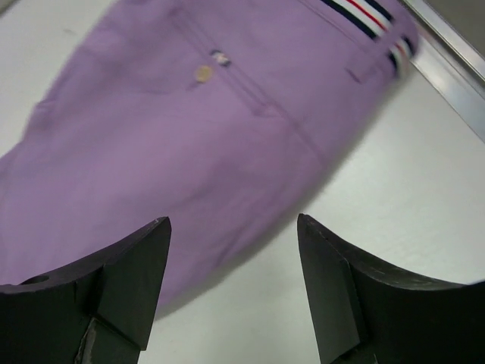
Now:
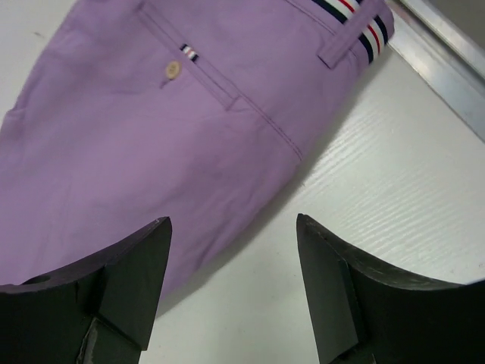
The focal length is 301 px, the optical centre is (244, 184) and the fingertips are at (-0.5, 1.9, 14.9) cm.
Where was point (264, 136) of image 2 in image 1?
[291, 141]
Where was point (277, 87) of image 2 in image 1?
[306, 96]
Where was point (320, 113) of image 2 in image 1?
[346, 124]
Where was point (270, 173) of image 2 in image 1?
[295, 178]
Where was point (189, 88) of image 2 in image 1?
[219, 92]
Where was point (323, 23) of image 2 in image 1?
[354, 38]
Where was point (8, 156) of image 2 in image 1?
[35, 145]
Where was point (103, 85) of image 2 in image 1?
[133, 84]
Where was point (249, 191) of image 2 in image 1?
[273, 194]
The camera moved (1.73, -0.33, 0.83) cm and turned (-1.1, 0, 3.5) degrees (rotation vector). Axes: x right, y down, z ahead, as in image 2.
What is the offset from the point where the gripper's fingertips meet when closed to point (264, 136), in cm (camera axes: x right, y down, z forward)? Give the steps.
Match in image 1: (291, 141)
Lens distortion: small
Corrected for the turn = (291, 141) rotated by (1.1, 0, -3.5) degrees = (288, 132)
Disparity in x = 288 - 264 = 24 px
Pixels from centre = 288 - 244 = 44 px
Depth = (focal length * move right - pixels from centre * move ahead) / disparity = (301 * 1.73 - 44 * 0.83) / 24 = (520.73 - 36.52) / 24 = 484.21 / 24 = 20.2 cm
Right of the camera = (x - centre x) * depth / focal length = (264 - 244) * 20.2 / 301 = 1.3 cm
Down from the camera = (y - centre y) * depth / focal length = (136 - 184) * 20.2 / 301 = -3.2 cm
From the fingertips = (right, down, depth) - fingertips = (1.3, -3.2, 20.2) - (-0.5, 1.9, 14.9) = (1.8, -5.1, 5.3) cm
Would the fingertips close on that exact spot? no
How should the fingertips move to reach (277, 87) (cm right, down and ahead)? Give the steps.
Match in image 1: (306, 96)
Lens distortion: small
Corrected for the turn = (306, 96) rotated by (1.1, 0, -3.5) degrees = (301, 86)
Disparity in x = 301 - 277 = 24 px
Pixels from centre = 301 - 244 = 57 px
Depth = (focal length * move right - pixels from centre * move ahead) / disparity = (301 * 1.73 - 57 * 0.83) / 24 = (520.73 - 47.31) / 24 = 473.42 / 24 = 19.7 cm
Right of the camera = (x - centre x) * depth / focal length = (277 - 244) * 19.7 / 301 = 2.2 cm
Down from the camera = (y - centre y) * depth / focal length = (87 - 184) * 19.7 / 301 = -6.3 cm
From the fingertips = (right, down, depth) - fingertips = (2.2, -6.3, 19.7) - (-0.5, 1.9, 14.9) = (2.7, -8.2, 4.8) cm
Would the fingertips close on that exact spot? no
